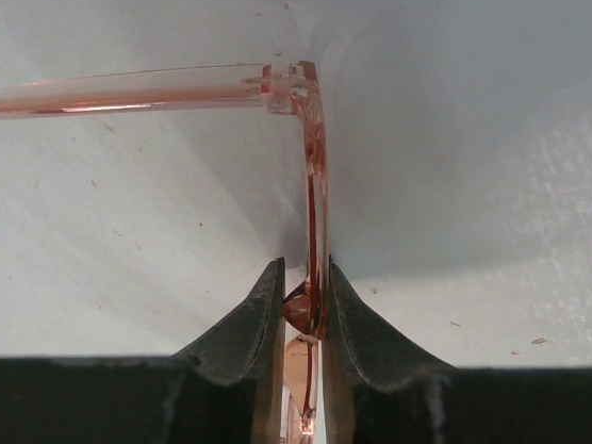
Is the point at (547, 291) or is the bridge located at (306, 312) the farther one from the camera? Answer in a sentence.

I think the bridge located at (306, 312).

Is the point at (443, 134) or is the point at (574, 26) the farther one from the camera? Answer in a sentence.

I think the point at (443, 134).

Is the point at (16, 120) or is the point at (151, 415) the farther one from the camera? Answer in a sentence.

I think the point at (16, 120).

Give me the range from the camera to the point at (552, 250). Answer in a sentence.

That's 4.7 inches.

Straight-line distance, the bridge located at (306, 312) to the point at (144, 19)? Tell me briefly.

3.9 inches or so.

